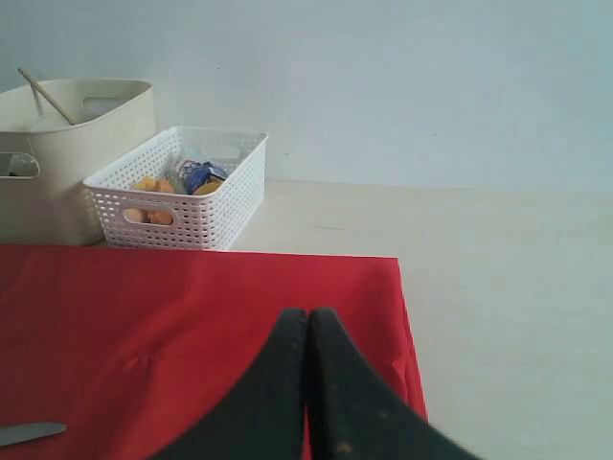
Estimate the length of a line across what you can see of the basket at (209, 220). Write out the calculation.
Actual size: about 21.7 cm
Edge pixels: (84, 183), (263, 191)
Apparent size = sqrt((263 - 84)^2 + (191 - 183)^2) = 179 px
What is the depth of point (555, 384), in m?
0.365
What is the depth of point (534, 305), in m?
0.450
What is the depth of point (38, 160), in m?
0.480
